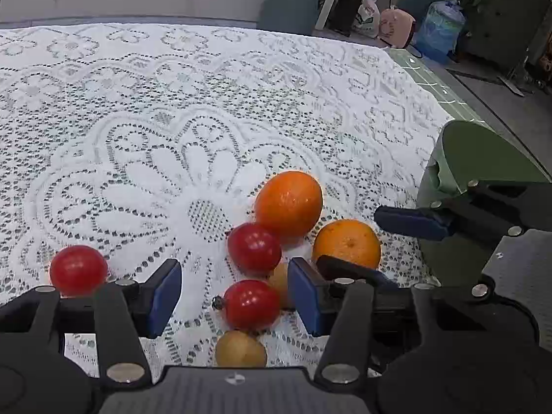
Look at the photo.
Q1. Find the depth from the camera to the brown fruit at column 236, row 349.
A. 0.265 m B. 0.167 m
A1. B

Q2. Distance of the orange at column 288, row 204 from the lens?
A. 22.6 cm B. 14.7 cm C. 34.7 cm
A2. A

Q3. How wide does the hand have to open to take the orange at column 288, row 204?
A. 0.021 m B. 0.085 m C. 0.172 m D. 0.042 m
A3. D

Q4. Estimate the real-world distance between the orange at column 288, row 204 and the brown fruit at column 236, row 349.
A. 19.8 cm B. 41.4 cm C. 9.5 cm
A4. C

